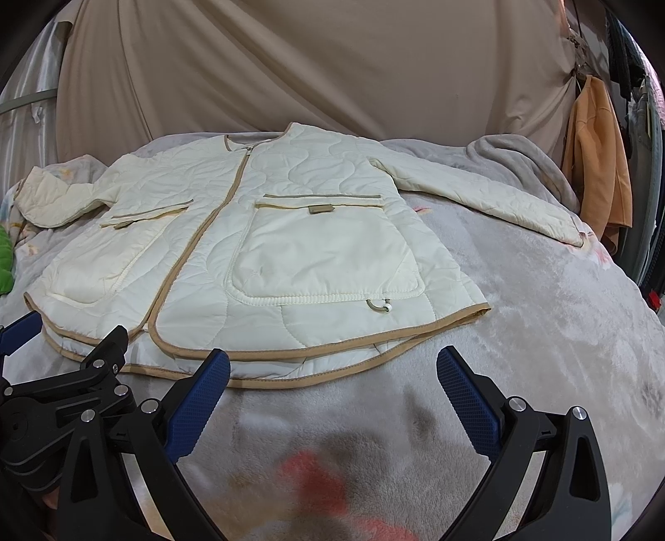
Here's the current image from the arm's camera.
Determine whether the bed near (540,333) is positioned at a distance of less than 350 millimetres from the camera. Yes.
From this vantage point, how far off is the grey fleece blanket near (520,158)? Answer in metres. 0.457 metres.
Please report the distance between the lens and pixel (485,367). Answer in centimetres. 14.9 centimetres.
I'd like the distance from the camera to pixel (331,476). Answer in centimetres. 9.8 centimetres.
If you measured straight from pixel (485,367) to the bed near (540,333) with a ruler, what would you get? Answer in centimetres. 8.2 centimetres.
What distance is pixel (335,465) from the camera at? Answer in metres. 0.103 metres.
